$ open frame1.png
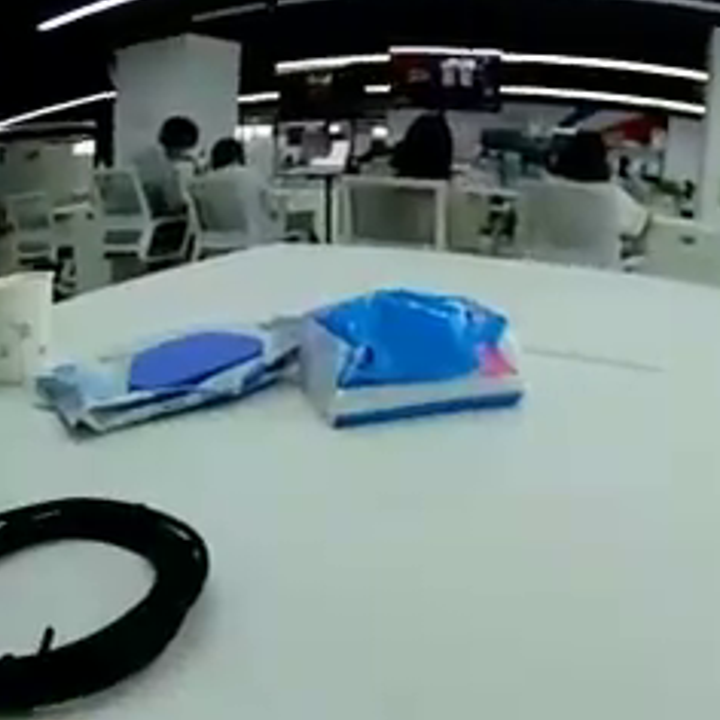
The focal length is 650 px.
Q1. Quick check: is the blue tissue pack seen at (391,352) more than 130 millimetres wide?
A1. no

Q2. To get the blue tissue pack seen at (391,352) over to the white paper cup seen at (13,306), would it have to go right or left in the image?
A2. left

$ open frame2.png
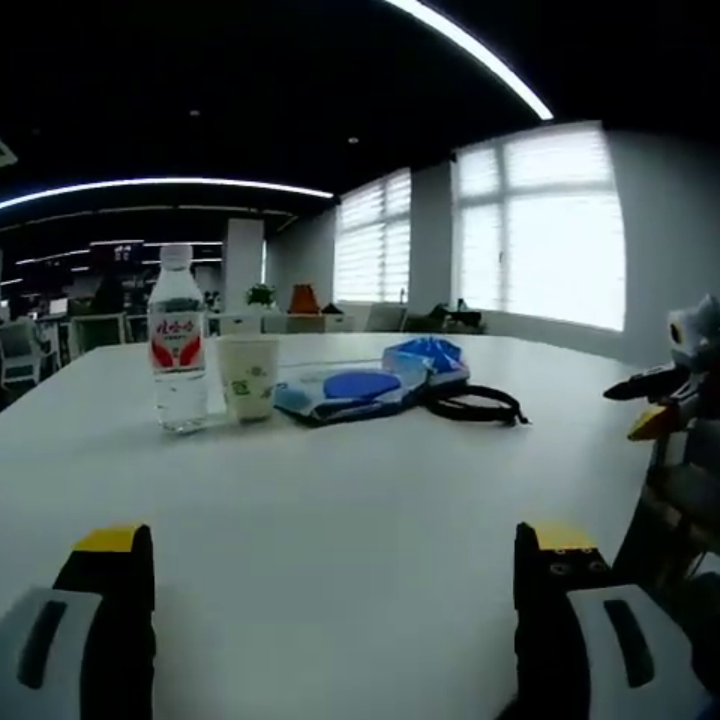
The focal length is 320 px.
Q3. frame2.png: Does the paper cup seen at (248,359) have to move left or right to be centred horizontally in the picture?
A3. right

